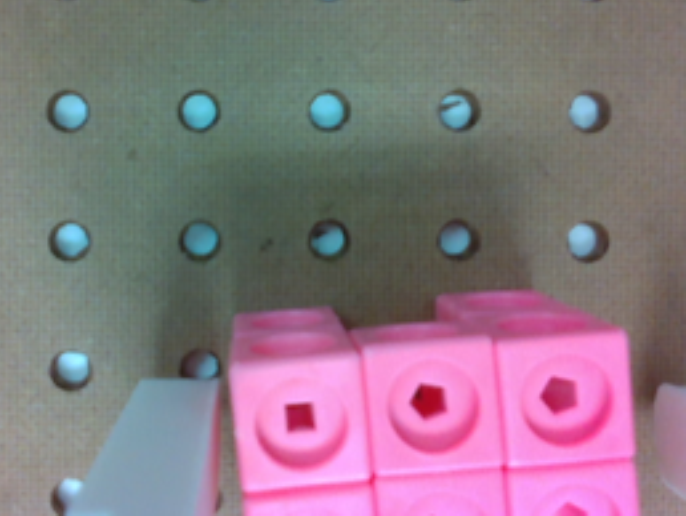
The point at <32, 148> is 0.000 meters above the tabletop.
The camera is 0.159 meters above the tabletop.
